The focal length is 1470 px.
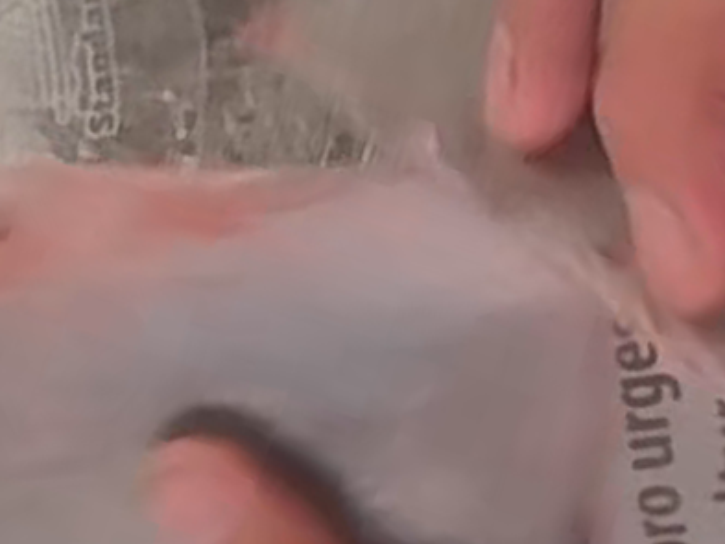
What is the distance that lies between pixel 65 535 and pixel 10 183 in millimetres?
59

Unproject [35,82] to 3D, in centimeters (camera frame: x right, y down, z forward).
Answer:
(-9.9, -5.8, 44.7)

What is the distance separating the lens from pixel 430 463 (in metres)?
0.247

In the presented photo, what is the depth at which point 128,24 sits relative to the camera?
440mm

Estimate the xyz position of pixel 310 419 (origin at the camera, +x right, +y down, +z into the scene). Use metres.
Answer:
(-0.009, 0.024, 0.247)

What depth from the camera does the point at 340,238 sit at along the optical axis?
0.251m

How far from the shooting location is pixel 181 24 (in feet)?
1.427

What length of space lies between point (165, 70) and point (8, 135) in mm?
54

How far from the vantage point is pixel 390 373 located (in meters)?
0.249

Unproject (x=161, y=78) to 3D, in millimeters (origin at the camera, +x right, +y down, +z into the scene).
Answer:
(-59, -57, 435)

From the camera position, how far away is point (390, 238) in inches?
9.91

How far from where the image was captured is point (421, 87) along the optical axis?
232mm

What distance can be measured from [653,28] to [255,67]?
0.246 metres

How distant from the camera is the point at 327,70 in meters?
0.237

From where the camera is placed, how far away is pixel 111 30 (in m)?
0.442

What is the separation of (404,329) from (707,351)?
71 mm

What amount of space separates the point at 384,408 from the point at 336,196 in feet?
0.121
